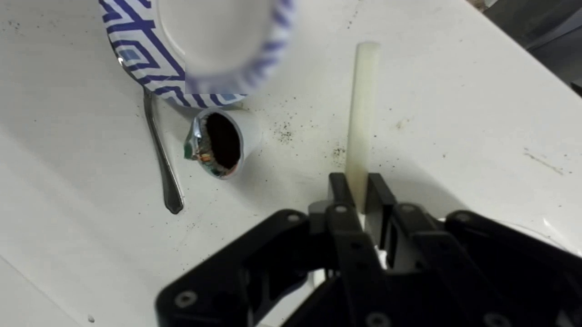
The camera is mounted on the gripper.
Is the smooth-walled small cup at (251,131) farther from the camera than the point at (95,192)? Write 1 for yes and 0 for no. 0
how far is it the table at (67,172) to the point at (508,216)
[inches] Around 17.1 in.
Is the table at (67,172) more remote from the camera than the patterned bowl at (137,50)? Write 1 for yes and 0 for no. 1
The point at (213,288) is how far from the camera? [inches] Around 3.4 in.
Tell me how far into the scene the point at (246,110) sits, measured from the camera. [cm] Around 27.9 cm.
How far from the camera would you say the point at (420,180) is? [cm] Around 25.6 cm.
